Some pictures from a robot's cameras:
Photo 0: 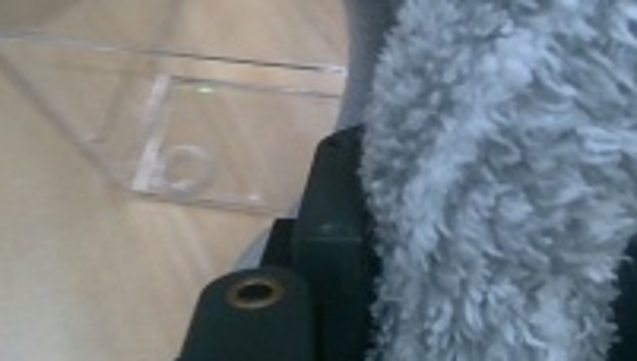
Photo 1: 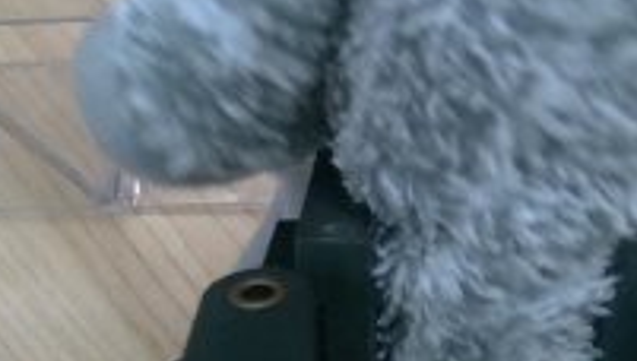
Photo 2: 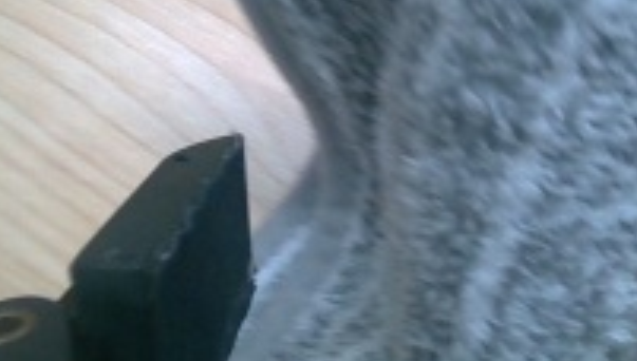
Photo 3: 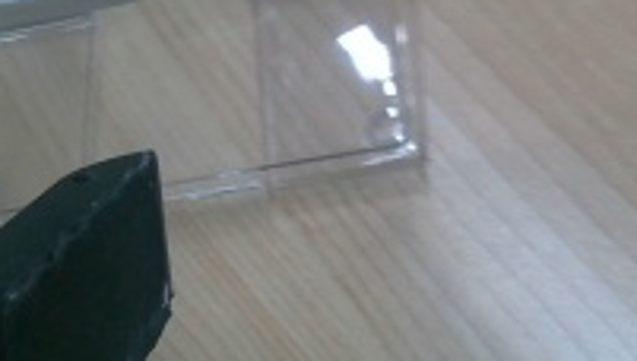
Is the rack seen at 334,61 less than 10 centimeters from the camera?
no

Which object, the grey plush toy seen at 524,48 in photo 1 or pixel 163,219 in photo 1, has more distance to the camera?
pixel 163,219 in photo 1

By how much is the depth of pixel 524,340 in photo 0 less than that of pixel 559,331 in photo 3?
10.2 centimeters

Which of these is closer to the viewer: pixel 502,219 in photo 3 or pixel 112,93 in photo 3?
pixel 502,219 in photo 3

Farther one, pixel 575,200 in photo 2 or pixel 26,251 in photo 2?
pixel 26,251 in photo 2

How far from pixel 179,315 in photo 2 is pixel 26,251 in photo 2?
around 9.8 centimeters

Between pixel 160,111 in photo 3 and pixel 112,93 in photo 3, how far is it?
around 1.8 centimeters

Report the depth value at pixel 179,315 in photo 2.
around 7.5 centimeters

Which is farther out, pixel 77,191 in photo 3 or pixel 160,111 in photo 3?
pixel 160,111 in photo 3

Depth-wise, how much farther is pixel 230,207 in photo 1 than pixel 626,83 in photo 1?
around 10.7 centimeters

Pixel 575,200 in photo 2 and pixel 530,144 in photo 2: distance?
around 0.8 centimeters

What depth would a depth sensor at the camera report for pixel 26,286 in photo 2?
around 15.7 centimeters

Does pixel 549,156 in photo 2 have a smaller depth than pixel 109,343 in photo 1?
yes

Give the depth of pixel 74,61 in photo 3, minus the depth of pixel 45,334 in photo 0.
3.6 centimeters

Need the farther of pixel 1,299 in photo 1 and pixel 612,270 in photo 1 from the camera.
pixel 1,299 in photo 1

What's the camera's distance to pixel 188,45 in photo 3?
around 23.0 centimeters

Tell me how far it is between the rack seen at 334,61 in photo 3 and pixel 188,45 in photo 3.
around 4.9 centimeters

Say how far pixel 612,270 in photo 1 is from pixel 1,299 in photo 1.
around 14.4 centimeters

